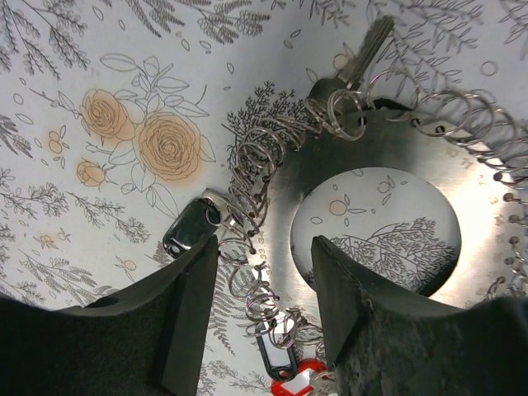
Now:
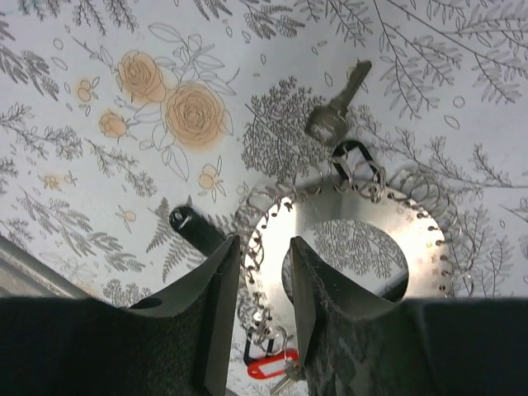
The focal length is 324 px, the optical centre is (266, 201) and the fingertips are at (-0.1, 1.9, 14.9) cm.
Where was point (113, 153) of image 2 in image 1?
[97, 203]
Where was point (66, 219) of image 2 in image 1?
[69, 276]
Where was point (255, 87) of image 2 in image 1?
[228, 102]
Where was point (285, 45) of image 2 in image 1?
[251, 46]
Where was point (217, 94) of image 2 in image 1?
[188, 119]
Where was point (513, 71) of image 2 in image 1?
out of view
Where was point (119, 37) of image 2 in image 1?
[74, 78]
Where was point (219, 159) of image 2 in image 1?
[206, 191]
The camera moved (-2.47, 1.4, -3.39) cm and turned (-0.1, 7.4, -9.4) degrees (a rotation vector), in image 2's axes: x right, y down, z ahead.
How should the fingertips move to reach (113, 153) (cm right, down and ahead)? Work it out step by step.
Match in image 1: (97, 203)
Lens distortion: small
Without the rotation = (97, 203) rotated by (0.1, -7.4, 9.4) degrees = (42, 169)
Parallax in x = 42 - 113 = -71 px
Pixels from centre = 42 - 266 = -224 px
Depth = (focal length × move right - pixels from centre × move ahead) / parallax = (324 × (-2.47) - (-224) × (-3.39)) / (-71) = (-800.28 - 759.36) / (-71) = -1559.64 / (-71) = 22.0 cm
Right of the camera = (x - centre x) × depth / focal length = (113 - 266) × 22.0 / 324 = -10.4 cm
Down from the camera = (y - centre y) × depth / focal length = (153 - 201) × 22.0 / 324 = -3.3 cm
From the fingertips = (right, down, depth) - fingertips = (-10.4, -3.3, 22.0) - (-0.1, 1.9, 14.9) = (-10.3, -5.2, 7.1) cm
Would closing now pinch that exact spot? no
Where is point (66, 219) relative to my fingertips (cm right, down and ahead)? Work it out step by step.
Match in image 1: (69, 276)
Lens distortion: small
Without the rotation = (69, 276) rotated by (0.1, -7.4, 9.4) degrees = (-4, 243)
Parallax in x = -4 - 66 = -70 px
Pixels from centre = -4 - 266 = -270 px
Depth = (focal length × move right - pixels from centre × move ahead) / parallax = (324 × (-2.47) - (-270) × (-3.39)) / (-70) = (-800.28 - 915.3) / (-70) = -1715.58 / (-70) = 24.5 cm
Right of the camera ≈ -15.3 cm
Down from the camera ≈ 1.3 cm
From the fingertips = (right, down, depth) - fingertips = (-15.3, 1.3, 24.5) - (-0.1, 1.9, 14.9) = (-15.2, -0.6, 9.6) cm
Would closing now pinch that exact spot? no
